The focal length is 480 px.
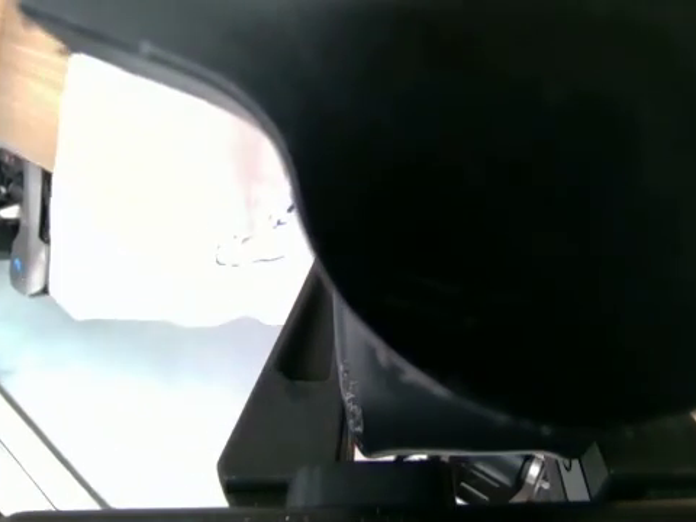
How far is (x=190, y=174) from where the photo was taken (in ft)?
1.086

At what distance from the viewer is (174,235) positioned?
0.336 m

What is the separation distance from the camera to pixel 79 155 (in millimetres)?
284

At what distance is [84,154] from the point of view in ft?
0.930

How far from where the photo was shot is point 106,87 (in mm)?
282

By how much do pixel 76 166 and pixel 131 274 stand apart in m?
0.074

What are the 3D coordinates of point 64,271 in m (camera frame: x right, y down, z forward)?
(-0.168, 0.006, 0.299)

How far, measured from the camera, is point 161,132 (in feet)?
1.010

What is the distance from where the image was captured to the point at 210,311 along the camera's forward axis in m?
0.323

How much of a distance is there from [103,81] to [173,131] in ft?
0.150

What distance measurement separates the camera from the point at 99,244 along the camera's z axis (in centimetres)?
30.4

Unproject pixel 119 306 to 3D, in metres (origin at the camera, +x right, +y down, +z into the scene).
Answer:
(-0.145, 0.029, 0.316)

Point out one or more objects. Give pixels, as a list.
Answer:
- dark box (553, 189)
